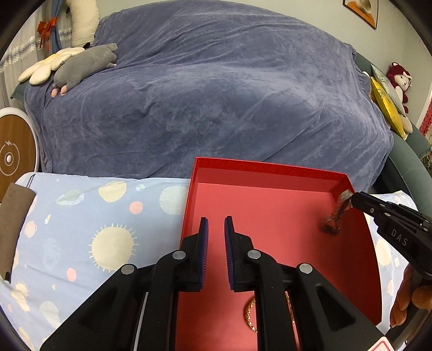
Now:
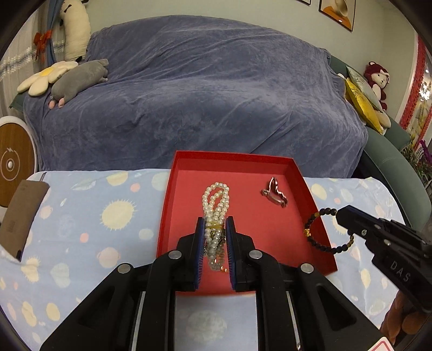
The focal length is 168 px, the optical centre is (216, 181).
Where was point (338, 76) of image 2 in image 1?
[364, 74]
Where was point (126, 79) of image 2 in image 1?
[136, 64]
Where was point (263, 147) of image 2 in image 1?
[290, 147]
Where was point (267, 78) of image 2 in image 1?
[293, 70]
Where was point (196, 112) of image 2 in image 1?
[217, 102]
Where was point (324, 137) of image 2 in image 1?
[353, 140]
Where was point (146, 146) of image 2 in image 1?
[156, 139]
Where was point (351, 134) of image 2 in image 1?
[378, 138]
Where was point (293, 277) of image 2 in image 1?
on the gripper
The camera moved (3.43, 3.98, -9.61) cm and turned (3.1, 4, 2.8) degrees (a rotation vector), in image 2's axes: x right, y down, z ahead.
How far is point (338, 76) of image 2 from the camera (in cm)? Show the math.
Match in image 1: (364, 74)
Lens distortion: too large to triangulate
Depth by eye ≈ 93.8 cm
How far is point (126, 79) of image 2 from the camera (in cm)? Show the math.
Match in image 1: (136, 64)
Lens distortion: too large to triangulate
Depth by eye ≈ 77.4 cm
